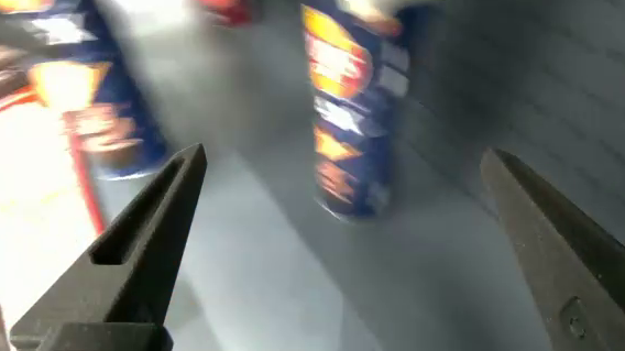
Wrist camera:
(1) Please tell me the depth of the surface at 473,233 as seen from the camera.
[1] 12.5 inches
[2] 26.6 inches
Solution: 1
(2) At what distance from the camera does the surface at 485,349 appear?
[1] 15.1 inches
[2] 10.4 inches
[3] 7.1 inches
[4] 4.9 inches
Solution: 2
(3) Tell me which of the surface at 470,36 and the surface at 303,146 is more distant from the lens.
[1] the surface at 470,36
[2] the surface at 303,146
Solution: 2
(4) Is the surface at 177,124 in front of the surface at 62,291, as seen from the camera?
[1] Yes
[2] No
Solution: 2
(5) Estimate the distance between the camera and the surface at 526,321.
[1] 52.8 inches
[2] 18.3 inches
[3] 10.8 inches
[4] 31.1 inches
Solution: 3
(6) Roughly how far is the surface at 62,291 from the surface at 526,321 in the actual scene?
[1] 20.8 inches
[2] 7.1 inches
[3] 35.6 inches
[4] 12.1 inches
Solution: 4
